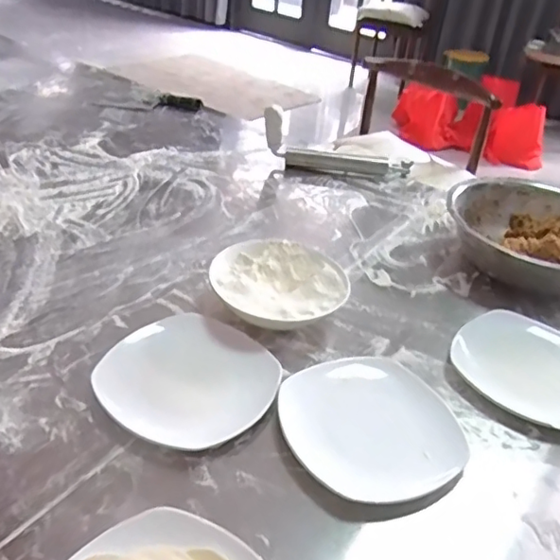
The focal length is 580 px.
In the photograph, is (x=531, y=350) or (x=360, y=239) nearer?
(x=531, y=350)

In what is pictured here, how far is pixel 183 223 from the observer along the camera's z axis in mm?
888

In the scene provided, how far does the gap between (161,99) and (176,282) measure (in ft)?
2.32

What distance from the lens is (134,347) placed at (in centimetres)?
60.7

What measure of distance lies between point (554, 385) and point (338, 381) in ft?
0.78

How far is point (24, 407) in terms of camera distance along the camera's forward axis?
1.878 feet

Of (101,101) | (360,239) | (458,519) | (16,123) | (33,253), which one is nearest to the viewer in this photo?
(458,519)

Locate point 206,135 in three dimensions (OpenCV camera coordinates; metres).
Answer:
(-0.151, -0.297, 1.189)

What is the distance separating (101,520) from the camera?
486 mm

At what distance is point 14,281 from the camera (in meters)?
0.73

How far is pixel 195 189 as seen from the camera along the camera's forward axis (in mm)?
989

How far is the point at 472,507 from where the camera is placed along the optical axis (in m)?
0.54

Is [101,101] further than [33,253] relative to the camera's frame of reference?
Yes

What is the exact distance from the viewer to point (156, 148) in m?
1.12

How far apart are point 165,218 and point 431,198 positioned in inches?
18.81

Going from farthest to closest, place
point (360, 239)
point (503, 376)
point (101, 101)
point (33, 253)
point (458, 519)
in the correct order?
point (101, 101)
point (360, 239)
point (33, 253)
point (503, 376)
point (458, 519)

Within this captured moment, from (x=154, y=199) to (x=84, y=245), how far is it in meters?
0.18

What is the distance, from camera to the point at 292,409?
1.933ft

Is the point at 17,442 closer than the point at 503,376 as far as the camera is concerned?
Yes

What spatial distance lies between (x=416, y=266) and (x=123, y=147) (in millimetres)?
609

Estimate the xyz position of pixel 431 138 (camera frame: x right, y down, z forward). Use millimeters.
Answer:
(674, -628, 2568)

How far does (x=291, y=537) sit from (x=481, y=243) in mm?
503

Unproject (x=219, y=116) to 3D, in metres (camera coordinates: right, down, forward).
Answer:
(-0.131, -0.355, 1.259)
